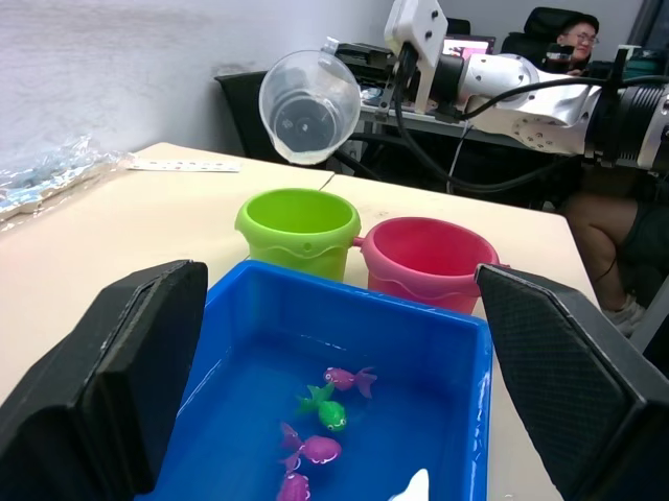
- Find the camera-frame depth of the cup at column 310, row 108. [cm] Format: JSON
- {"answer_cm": 37.6}
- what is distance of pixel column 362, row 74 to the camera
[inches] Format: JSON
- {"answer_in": 15.5}
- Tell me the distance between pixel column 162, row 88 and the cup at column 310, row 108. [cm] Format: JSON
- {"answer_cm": 59.3}
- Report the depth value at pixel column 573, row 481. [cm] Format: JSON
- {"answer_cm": 6.3}
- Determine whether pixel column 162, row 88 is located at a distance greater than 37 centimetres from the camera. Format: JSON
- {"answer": true}
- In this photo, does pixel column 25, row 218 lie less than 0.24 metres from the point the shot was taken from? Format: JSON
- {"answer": false}
